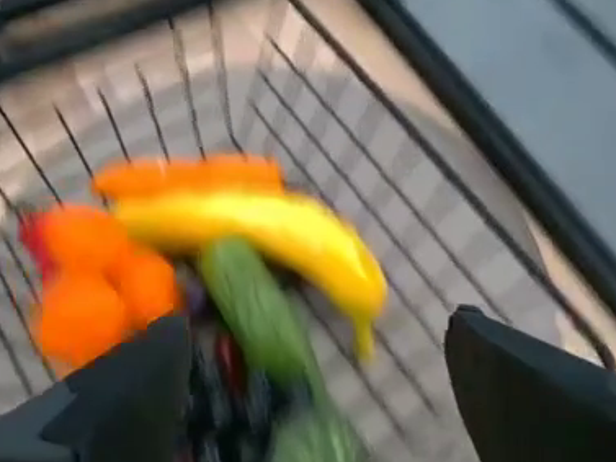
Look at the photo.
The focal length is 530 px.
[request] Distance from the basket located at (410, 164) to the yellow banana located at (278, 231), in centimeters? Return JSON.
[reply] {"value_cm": 15.7}
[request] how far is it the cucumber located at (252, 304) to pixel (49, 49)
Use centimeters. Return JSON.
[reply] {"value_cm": 28.3}
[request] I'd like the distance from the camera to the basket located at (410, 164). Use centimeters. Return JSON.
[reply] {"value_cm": 40.8}
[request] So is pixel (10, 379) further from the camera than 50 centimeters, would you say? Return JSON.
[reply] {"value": false}
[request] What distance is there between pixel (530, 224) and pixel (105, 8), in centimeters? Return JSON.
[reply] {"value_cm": 37.6}
